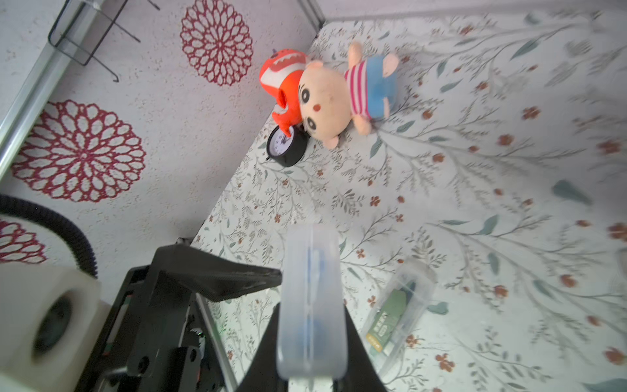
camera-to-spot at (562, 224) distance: 22.6 centimetres.
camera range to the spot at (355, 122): 38.4 centimetres.
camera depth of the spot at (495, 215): 25.8 centimetres.
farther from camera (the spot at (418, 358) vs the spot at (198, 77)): The spot at (198, 77).
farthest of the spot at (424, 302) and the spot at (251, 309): The spot at (251, 309).
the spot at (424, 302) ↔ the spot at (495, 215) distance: 12.7 centimetres.
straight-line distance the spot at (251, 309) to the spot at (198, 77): 51.4 centimetres.
